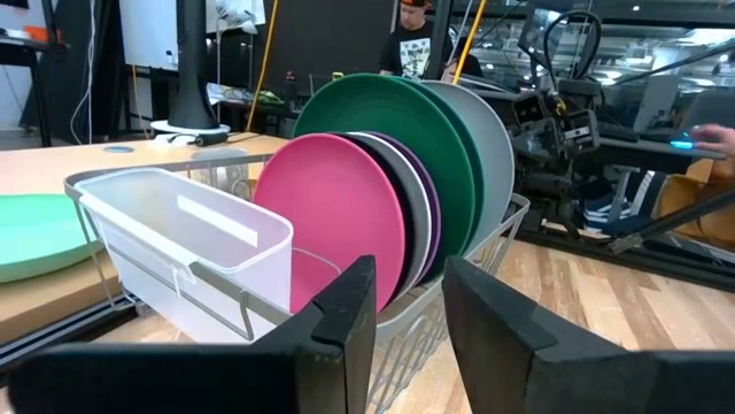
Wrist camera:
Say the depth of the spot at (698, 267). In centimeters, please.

64.7 centimeters

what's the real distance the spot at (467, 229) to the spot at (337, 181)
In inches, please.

5.2 inches

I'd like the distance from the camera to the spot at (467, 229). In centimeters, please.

35.6 centimeters

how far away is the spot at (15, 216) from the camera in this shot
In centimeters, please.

53.9 centimeters

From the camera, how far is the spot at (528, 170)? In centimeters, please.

67.4 centimeters

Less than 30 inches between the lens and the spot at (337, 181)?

yes

